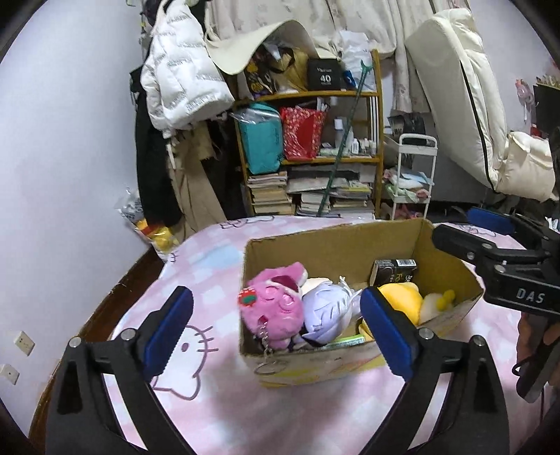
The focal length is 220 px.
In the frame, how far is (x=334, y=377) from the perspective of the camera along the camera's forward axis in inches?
7.37

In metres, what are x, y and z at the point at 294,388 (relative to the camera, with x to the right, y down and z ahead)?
(0.019, 0.181, 0.194)

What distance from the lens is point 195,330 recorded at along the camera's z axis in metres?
0.273

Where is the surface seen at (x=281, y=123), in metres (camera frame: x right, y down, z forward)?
(0.021, -0.477, 0.909)

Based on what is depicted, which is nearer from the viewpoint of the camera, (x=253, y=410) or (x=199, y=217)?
(x=253, y=410)

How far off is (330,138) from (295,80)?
0.353m

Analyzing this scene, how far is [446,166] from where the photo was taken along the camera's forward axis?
104.9cm

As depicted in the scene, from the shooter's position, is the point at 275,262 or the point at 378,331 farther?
the point at 275,262

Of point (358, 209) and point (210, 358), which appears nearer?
point (210, 358)

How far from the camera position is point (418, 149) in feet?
2.327

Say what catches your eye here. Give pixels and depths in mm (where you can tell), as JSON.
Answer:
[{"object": "leaning mattress", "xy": [465, 87]}, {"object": "wooden shelf", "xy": [332, 160]}, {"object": "lilac plush", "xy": [329, 311], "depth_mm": 158}, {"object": "small black carton", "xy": [393, 271], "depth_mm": 264}, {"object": "yellow plush", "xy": [402, 300], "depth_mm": 216}, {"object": "pink Hello Kitty bedsheet", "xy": [209, 402], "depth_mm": 180}]

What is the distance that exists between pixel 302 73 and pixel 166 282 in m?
0.988

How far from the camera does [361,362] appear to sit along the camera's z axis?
0.163 m

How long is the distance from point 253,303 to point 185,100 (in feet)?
2.326

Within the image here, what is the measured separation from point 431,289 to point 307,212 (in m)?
0.892

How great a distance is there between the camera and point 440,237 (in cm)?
12.2

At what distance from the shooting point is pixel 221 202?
108.8 centimetres

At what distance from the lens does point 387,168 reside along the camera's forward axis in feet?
3.232
